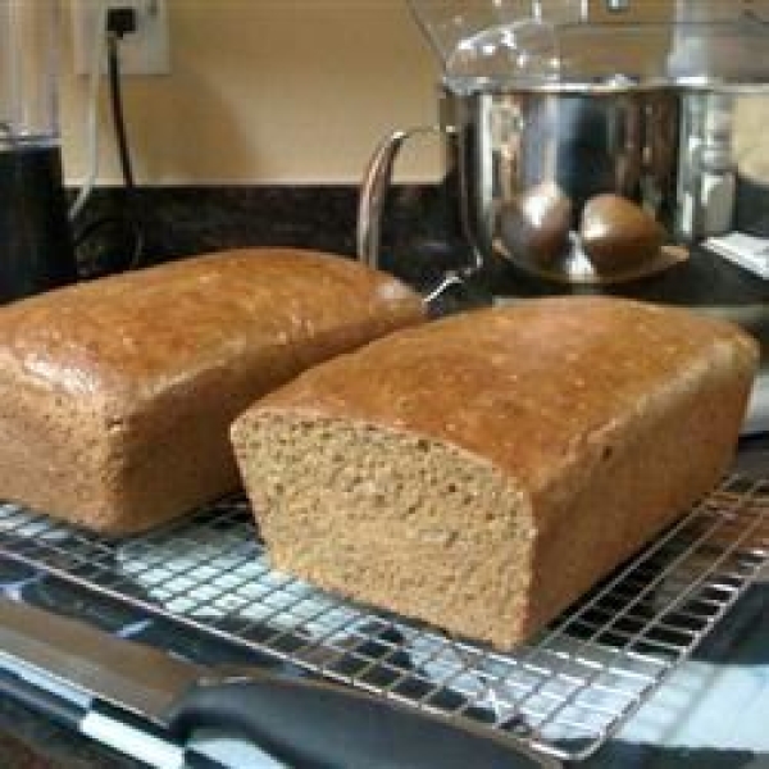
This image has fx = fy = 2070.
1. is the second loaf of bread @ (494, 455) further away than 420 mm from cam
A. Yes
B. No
A.
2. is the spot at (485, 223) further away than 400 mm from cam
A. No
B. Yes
B.
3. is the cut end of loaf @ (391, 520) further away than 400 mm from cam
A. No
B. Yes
B.
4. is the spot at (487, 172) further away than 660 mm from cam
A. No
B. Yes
B.
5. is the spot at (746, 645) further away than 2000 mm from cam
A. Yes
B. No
B.
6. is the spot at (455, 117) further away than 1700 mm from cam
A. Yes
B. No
B.
